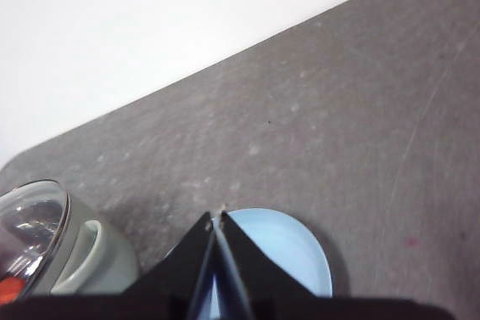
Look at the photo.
Before grasping the lid, should you move the gripper right?

No.

Along the gripper's forward direction, how far do the fingertips have left to the lid?

The axial distance from the jaws to the lid is 27.0 cm.

In the end effector frame, what up/down move lines me up with the lid?

The gripper's vertical error to the lid, expressed in its own frame, is 19.4 cm down.

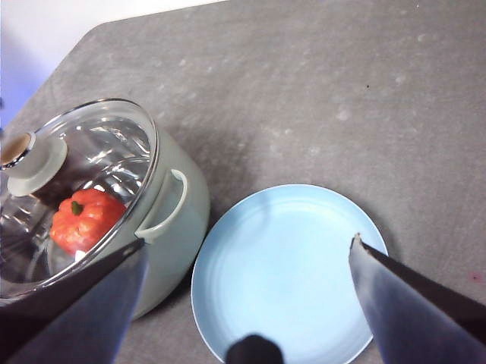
Before grasping the orange pumpkin, should you move the gripper right?

No.

Along the gripper's forward direction, how far do the fingertips have left to the plate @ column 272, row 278?

The axial distance from the jaws to the plate is 18.4 cm.

In the end effector frame, what up/down move lines me up with the plate?

The gripper's vertical error to the plate, expressed in its own frame, is 15.5 cm down.

